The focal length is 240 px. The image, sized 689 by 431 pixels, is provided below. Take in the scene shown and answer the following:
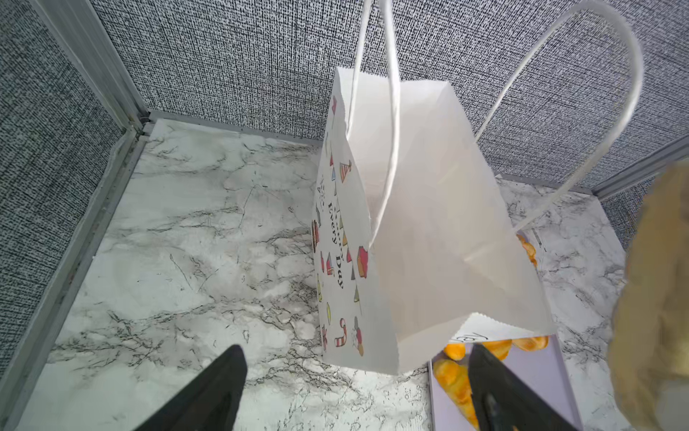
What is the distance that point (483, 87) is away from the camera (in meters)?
0.46

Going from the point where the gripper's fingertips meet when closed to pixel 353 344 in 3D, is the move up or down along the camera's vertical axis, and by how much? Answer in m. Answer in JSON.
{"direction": "down", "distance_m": 0.035}

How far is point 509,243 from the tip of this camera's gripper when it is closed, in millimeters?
142

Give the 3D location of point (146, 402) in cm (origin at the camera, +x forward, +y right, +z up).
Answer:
(28.0, -24.5, -19.8)

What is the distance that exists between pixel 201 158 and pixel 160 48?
163mm

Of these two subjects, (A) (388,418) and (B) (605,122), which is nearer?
(A) (388,418)

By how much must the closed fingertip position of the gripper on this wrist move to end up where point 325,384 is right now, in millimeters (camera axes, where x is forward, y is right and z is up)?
(239, -40, -162)

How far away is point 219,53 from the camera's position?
1.283 ft

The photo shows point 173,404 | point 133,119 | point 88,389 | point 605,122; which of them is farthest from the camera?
point 605,122

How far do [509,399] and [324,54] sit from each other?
46.3 cm

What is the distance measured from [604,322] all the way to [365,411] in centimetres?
54.7

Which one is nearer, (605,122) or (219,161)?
(219,161)

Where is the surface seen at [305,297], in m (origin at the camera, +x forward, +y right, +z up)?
(0.375, -0.077, -0.111)

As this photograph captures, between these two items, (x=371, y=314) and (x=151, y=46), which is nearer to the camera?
(x=371, y=314)

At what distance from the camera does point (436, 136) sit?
239 millimetres

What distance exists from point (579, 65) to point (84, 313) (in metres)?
0.84

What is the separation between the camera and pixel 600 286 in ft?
1.81

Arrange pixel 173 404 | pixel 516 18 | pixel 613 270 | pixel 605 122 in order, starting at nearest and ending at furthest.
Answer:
pixel 173 404
pixel 516 18
pixel 605 122
pixel 613 270

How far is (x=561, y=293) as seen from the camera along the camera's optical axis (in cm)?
51.0

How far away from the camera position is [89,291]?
309 millimetres

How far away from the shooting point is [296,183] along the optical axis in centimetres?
45.4

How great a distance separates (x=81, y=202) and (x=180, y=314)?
0.26 m

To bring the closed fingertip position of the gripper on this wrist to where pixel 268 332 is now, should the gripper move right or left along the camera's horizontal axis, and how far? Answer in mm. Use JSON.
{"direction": "left", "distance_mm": 121}

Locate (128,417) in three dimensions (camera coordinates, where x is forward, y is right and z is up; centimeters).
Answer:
(27.2, -25.8, -20.8)

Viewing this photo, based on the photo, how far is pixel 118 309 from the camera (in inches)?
12.17

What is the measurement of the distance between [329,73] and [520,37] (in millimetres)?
316

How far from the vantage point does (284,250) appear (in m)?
0.40
